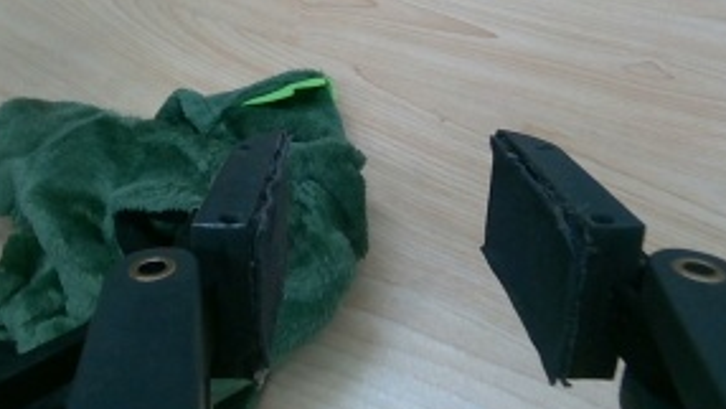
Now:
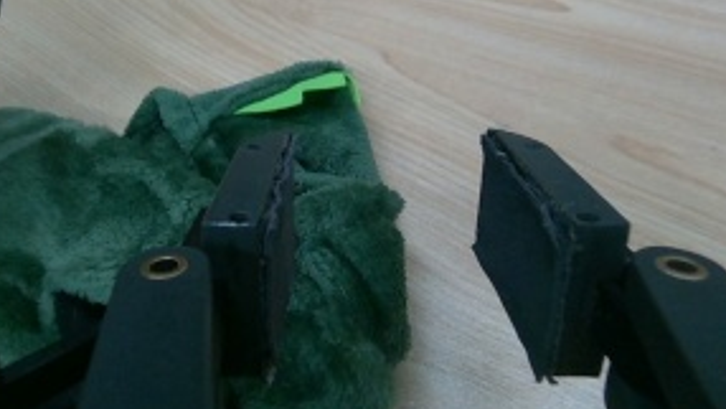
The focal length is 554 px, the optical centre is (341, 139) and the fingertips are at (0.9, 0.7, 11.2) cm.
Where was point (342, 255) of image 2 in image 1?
[322, 184]
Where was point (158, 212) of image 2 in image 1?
[189, 164]
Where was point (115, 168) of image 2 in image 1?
[154, 137]
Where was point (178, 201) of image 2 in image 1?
[204, 156]
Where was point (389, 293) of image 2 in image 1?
[354, 208]
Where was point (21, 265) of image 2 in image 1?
[88, 201]
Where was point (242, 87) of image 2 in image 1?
[245, 88]
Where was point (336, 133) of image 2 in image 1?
[318, 118]
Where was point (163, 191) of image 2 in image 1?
[192, 151]
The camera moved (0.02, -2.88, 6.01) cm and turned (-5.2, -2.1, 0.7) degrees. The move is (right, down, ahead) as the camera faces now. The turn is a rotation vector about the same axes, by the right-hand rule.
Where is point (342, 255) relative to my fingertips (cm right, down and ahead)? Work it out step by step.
Same point in image 1: (322, 184)
Lens distortion: small
With the camera's turn undone = (322, 184) rotated by (5.2, 2.1, -0.7) degrees = (343, 134)
Parallax in y = 134 - 255 = -121 px
Pixels from centre = 134 - 139 = -5 px
Depth = (focal length · move down - pixels from centre · move ahead) / parallax = (554 · (-2.88) - (-5) · 6.01) / (-121) = (-1595.52 - (-30.05)) / (-121) = -1565.47 / (-121) = 12.9 cm
Right of the camera = (x - centre x) · depth / focal length = (342 - 341) · 12.9 / 554 = 0.0 cm
Down from the camera = (y - centre y) · depth / focal length = (255 - 139) · 12.9 / 554 = 2.7 cm
From the fingertips = (right, down, depth) - fingertips = (0.0, 2.7, 12.9) - (0.9, 0.7, 11.2) = (-0.9, 2.0, 1.7) cm
Would the fingertips close on that exact spot? no
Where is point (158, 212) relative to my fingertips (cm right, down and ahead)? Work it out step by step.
Same point in image 1: (189, 164)
Lens distortion: small
With the camera's turn undone = (189, 164) rotated by (5.2, 2.1, -0.7) degrees = (211, 115)
Parallax in y = 115 - 212 = -97 px
Pixels from centre = 115 - 139 = -24 px
Depth = (focal length · move down - pixels from centre · move ahead) / parallax = (554 · (-2.88) - (-24) · 6.01) / (-97) = (-1595.52 - (-144.24)) / (-97) = -1451.28 / (-97) = 15.0 cm
Right of the camera = (x - centre x) · depth / focal length = (158 - 341) · 15.0 / 554 = -5.0 cm
Down from the camera = (y - centre y) · depth / focal length = (212 - 139) · 15.0 / 554 = 2.0 cm
From the fingertips = (right, down, depth) - fingertips = (-5.0, 2.0, 15.0) - (0.9, 0.7, 11.2) = (-5.9, 1.3, 3.8) cm
Would the fingertips close on that exact spot? no
